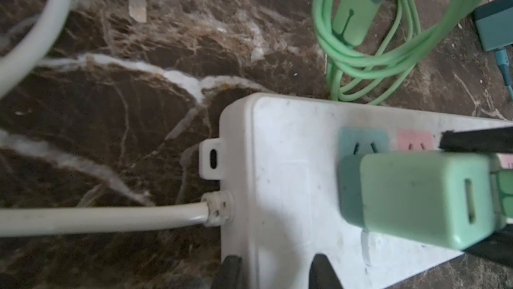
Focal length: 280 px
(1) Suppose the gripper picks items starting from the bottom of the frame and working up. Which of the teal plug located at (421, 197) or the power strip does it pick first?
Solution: The teal plug
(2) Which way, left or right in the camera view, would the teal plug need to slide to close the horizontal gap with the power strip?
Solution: Left
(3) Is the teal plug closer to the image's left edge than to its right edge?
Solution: No
